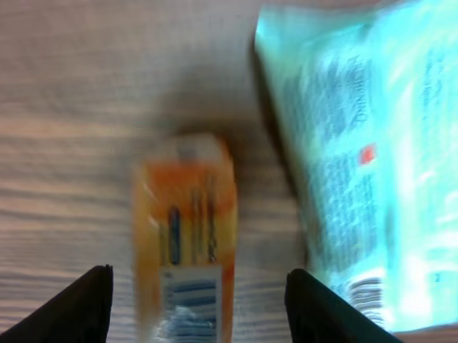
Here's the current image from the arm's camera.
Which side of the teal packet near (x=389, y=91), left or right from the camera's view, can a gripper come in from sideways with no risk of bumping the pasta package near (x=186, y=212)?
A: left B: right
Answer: B
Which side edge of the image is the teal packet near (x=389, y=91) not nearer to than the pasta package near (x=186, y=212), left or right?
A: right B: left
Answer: B
